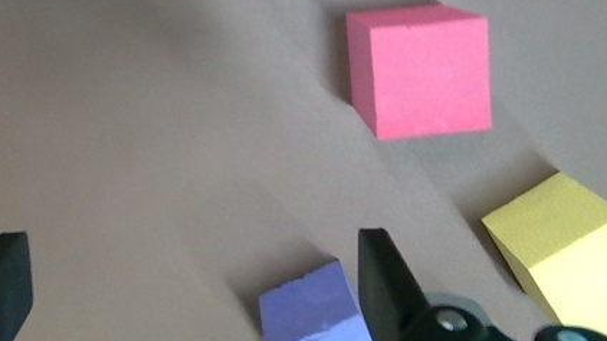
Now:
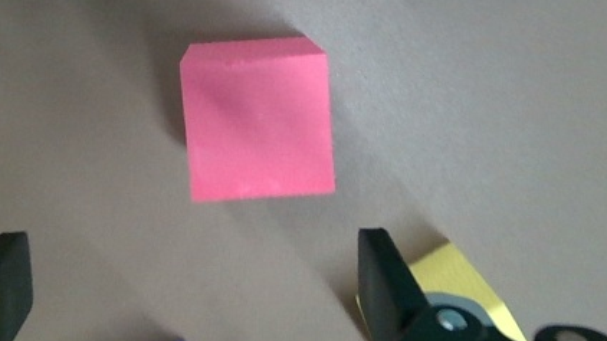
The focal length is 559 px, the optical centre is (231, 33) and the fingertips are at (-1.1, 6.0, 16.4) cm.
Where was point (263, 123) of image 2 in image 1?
[433, 76]
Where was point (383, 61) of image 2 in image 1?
[505, 22]
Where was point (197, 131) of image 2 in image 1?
[381, 83]
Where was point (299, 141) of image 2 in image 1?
[463, 90]
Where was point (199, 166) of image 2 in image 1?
[383, 110]
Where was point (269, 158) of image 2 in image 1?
[438, 104]
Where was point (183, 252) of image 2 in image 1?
[337, 186]
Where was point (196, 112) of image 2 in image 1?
[381, 68]
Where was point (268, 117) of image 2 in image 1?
[438, 70]
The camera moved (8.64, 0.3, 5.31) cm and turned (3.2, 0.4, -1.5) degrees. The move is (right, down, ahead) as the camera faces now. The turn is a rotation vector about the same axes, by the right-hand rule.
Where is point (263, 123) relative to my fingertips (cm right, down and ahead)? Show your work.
Match in image 1: (433, 76)
Lens distortion: small
With the camera's turn undone = (433, 76) rotated by (-3.2, -0.4, 1.5) degrees = (428, 113)
Parallax in x = 428 - 263 = 165 px
Pixels from centre = 428 - 231 = 197 px
Depth = (focal length × move right - pixels from centre × move ahead) / parallax = (559 × 8.64 - 197 × 5.31) / 165 = (4829.76 - 1046.07) / 165 = 3783.69 / 165 = 22.9 cm
Right of the camera = (x - centre x) × depth / focal length = (263 - 231) × 22.9 / 559 = 1.3 cm
Down from the camera = (y - centre y) × depth / focal length = (123 - 33) × 22.9 / 559 = 3.7 cm
Offset = (right, down, depth) - fingertips = (1.3, 3.7, 22.9) - (-1.1, 6.0, 16.4) = (2.4, -2.3, 6.5) cm
If I closed now, would that point be between the fingertips? no
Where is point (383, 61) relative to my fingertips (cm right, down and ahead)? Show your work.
Match in image 1: (505, 22)
Lens distortion: small
With the camera's turn undone = (505, 22) rotated by (-3.2, -0.4, 1.5) degrees = (500, 60)
Parallax in x = 500 - 383 = 117 px
Pixels from centre = 500 - 231 = 269 px
Depth = (focal length × move right - pixels from centre × move ahead) / parallax = (559 × 8.64 - 269 × 5.31) / 117 = (4829.76 - 1428.39) / 117 = 3401.37 / 117 = 29.1 cm
Right of the camera = (x - centre x) × depth / focal length = (383 - 231) × 29.1 / 559 = 7.9 cm
Down from the camera = (y - centre y) × depth / focal length = (61 - 33) × 29.1 / 559 = 1.5 cm
Offset = (right, down, depth) - fingertips = (7.9, 1.5, 29.1) - (-1.1, 6.0, 16.4) = (9.0, -4.5, 12.7) cm
If I closed now, would that point be between the fingertips? no
